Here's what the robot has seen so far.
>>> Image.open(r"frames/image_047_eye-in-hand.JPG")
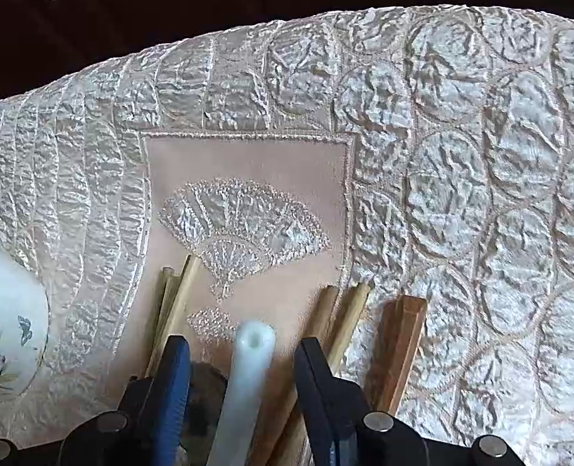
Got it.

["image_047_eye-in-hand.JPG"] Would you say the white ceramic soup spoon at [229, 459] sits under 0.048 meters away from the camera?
No.
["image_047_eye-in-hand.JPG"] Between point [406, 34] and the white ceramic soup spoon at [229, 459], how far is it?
Approx. 0.161 meters.
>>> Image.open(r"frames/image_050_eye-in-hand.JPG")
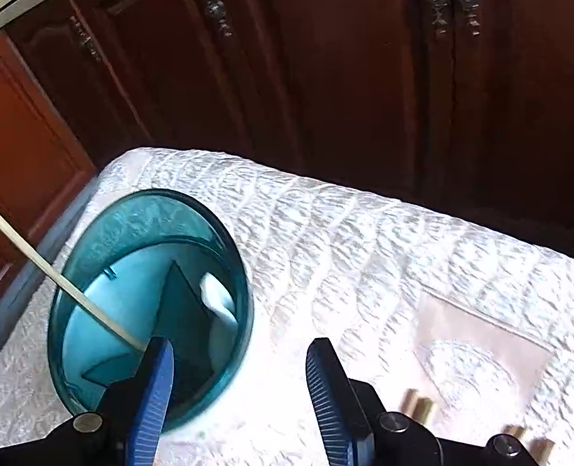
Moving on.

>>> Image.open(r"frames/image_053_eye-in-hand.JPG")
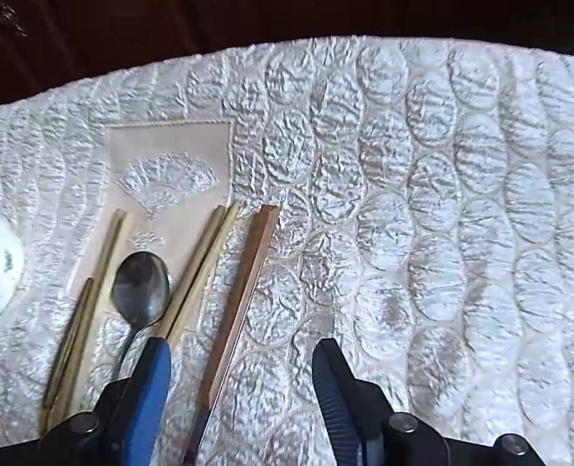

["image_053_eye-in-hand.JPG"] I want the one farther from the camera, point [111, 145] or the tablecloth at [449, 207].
Point [111, 145].
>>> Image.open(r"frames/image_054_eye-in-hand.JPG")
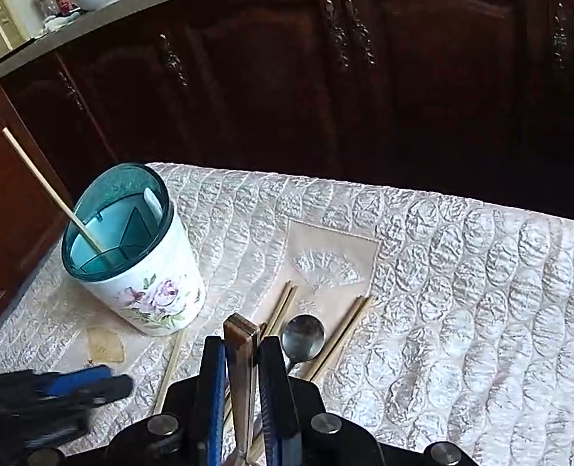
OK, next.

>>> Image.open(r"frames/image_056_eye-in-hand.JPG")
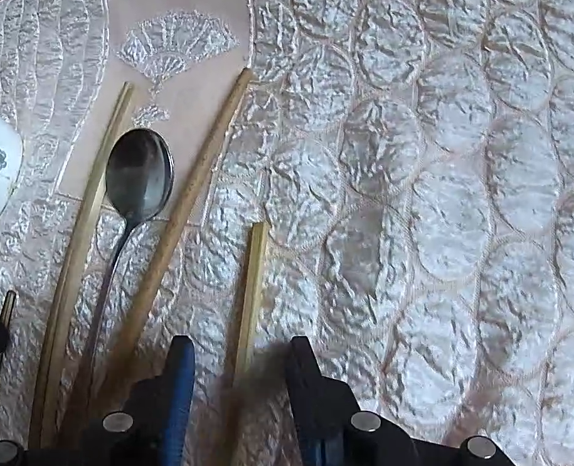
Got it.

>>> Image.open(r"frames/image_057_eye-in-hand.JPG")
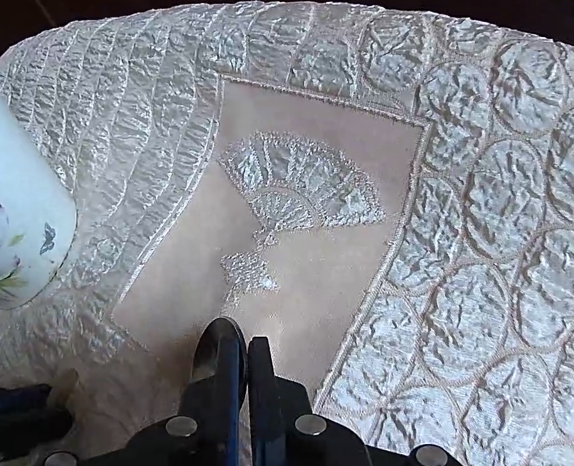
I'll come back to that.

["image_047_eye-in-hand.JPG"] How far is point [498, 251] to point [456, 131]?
Approx. 0.043 meters.
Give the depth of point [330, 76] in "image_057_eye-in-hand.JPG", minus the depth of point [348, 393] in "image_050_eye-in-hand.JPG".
0.061 meters.
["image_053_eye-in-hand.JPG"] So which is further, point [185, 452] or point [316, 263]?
Point [316, 263].
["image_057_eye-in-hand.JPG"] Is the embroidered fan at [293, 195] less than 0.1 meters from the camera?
No.
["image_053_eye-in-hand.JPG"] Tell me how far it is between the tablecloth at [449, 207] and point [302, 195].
Approx. 0.082 meters.
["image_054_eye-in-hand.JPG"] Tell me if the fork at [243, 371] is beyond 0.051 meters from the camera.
Yes.
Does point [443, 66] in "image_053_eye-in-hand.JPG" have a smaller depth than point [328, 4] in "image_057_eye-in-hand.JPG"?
No.
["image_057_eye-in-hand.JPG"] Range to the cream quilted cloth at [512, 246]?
Approx. 0.123 meters.
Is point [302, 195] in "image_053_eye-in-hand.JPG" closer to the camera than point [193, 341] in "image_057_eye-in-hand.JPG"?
No.
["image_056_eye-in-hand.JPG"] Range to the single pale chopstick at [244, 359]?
Approx. 0.127 meters.
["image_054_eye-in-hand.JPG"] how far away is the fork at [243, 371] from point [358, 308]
Approx. 0.242 meters.
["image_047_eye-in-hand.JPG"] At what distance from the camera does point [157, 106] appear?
Approx. 0.166 meters.
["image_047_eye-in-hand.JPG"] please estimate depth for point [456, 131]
Approx. 0.121 meters.
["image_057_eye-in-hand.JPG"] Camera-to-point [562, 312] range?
Approx. 0.111 meters.
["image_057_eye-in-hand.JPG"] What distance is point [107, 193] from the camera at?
Approx. 0.198 meters.
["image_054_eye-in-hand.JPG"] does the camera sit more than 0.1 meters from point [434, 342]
Yes.
